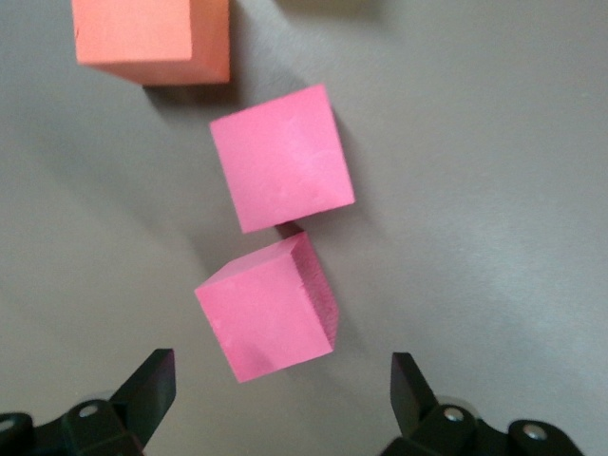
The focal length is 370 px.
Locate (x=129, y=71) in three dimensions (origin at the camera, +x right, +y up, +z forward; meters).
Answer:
(-0.099, 0.090, 0.205)

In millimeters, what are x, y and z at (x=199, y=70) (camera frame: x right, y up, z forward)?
(-61, 91, 206)

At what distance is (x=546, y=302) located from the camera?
0.239 metres

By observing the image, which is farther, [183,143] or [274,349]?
[183,143]

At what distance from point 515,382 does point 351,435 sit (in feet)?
0.405

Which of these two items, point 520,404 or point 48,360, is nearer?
point 520,404

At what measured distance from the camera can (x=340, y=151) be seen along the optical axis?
0.180 m

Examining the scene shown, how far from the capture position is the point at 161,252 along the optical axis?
26.5 cm

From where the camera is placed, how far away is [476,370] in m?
0.254

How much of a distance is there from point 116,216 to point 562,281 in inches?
12.09

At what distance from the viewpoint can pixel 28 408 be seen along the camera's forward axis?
30.7 cm

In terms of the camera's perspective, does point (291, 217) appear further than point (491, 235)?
No

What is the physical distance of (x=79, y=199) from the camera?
0.870ft

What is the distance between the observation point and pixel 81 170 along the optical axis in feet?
0.855

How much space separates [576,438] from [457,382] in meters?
0.090

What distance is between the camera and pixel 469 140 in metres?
0.226

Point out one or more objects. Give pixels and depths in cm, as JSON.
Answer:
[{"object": "crimson block", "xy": [267, 318], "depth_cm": 20.2}, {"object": "orange block", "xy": [151, 37], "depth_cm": 18.1}]

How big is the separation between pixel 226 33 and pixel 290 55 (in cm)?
4.1
